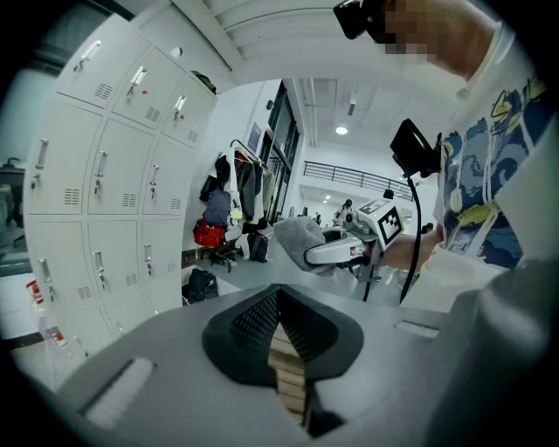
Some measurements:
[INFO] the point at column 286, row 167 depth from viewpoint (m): 5.1
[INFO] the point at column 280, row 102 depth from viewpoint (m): 3.2
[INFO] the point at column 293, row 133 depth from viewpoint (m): 5.2
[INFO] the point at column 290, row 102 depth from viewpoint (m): 3.9
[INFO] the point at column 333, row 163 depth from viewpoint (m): 6.3
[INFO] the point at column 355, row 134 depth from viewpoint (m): 4.9
